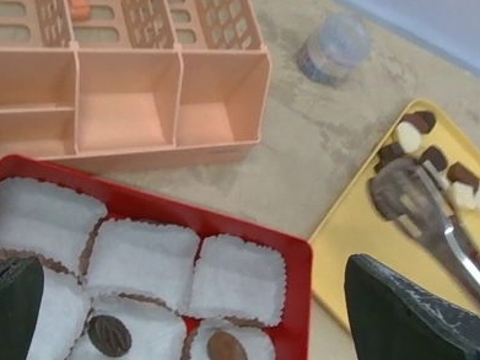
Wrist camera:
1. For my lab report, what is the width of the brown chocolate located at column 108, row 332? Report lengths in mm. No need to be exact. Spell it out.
thirty millimetres
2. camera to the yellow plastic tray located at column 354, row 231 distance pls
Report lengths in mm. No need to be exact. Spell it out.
five hundred twenty-four millimetres
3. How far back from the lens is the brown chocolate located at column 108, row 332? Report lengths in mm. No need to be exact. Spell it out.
three hundred eighty-one millimetres
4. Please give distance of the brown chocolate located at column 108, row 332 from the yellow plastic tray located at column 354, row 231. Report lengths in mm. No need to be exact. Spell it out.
two hundred sixty-four millimetres
